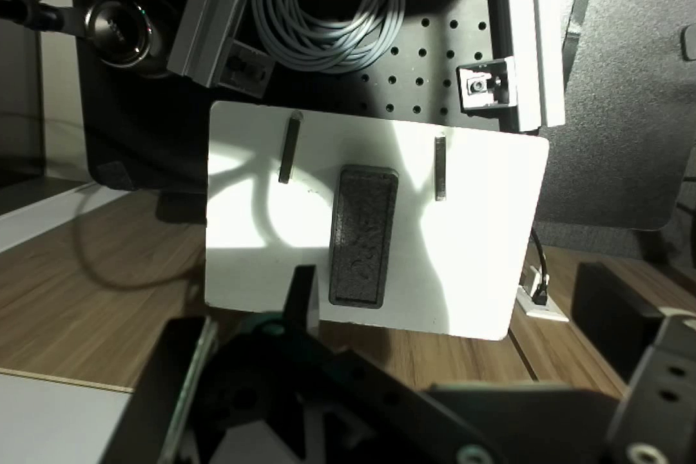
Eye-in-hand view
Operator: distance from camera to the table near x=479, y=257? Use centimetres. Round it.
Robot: 44 centimetres
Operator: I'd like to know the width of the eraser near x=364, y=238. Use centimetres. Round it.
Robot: 6 centimetres
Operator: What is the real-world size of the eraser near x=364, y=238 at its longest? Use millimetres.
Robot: 131 millimetres
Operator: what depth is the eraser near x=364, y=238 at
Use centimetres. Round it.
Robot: 43 centimetres
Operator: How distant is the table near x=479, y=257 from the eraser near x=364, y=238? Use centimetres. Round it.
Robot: 11 centimetres
